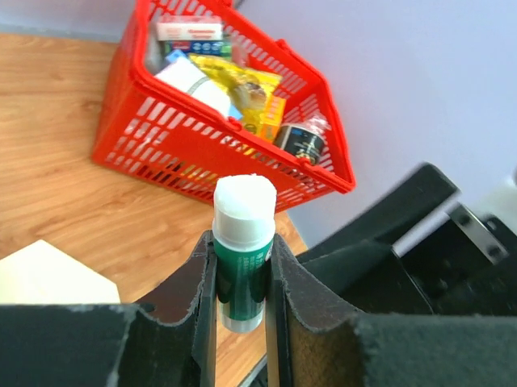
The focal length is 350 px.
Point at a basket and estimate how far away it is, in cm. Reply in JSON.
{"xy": [169, 141], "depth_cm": 52.4}
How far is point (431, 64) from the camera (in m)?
0.68
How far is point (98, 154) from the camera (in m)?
0.56
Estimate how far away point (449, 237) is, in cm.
18.9
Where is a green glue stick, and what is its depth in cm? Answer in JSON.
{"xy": [245, 197], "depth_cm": 9.6}
